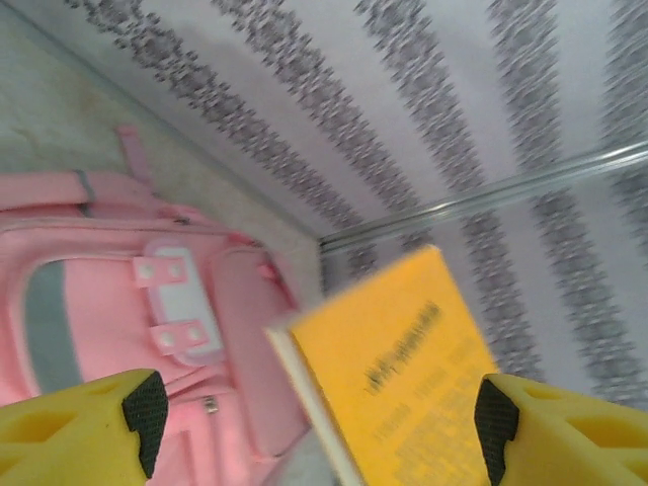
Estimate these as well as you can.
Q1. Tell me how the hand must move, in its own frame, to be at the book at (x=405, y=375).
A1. 51 mm to the right / 100 mm down / 109 mm forward

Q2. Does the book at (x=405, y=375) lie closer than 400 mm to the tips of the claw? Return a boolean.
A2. True

